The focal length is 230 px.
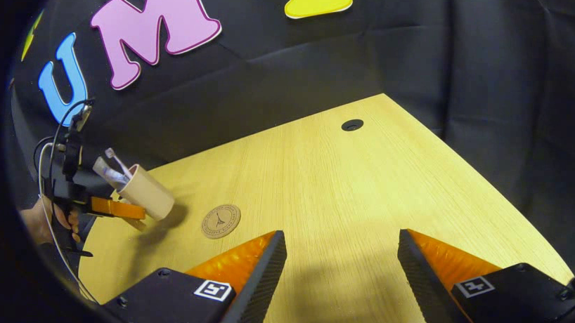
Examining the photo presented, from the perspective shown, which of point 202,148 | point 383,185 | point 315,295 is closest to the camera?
point 315,295

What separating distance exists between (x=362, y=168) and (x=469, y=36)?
46.7cm

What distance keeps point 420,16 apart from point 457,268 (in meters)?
0.642

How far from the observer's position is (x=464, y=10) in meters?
0.293

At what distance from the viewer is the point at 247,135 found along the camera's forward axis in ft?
2.200

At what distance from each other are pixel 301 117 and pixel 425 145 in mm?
370

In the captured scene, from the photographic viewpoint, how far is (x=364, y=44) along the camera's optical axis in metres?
0.477

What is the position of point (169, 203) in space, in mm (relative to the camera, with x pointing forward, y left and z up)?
(383, 226, -94)

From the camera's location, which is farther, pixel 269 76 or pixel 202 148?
pixel 202 148

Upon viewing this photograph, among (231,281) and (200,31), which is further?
(200,31)

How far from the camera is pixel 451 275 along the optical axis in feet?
0.239

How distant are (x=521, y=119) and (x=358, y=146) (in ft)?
1.521

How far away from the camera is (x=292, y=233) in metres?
0.321

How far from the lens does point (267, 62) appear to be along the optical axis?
510 mm

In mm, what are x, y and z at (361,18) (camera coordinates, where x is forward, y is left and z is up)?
(425, -166, 396)

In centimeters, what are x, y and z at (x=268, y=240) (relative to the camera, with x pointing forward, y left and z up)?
(14.6, 1.5, -6.1)

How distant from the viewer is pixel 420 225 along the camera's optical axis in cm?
24.1

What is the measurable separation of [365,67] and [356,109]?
0.137 meters

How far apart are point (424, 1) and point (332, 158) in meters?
0.531

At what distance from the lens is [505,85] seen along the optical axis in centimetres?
32.7

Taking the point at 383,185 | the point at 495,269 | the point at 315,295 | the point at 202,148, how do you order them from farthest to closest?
the point at 202,148
the point at 383,185
the point at 315,295
the point at 495,269

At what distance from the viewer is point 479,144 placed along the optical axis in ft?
1.586

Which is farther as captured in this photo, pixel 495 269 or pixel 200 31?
pixel 200 31
